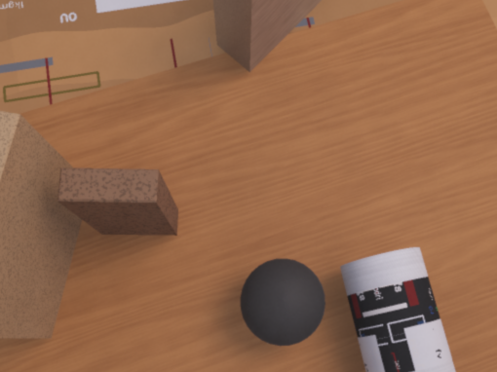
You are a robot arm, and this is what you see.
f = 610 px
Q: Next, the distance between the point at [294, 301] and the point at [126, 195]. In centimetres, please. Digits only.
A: 9.5
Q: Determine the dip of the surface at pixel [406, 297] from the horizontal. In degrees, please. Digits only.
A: 7
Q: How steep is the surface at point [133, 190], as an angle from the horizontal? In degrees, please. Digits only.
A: 0
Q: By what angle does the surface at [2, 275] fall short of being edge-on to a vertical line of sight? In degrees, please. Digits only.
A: 0
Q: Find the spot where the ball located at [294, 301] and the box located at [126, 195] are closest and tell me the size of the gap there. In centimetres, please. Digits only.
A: 4.6
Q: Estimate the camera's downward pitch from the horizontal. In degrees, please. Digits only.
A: 76
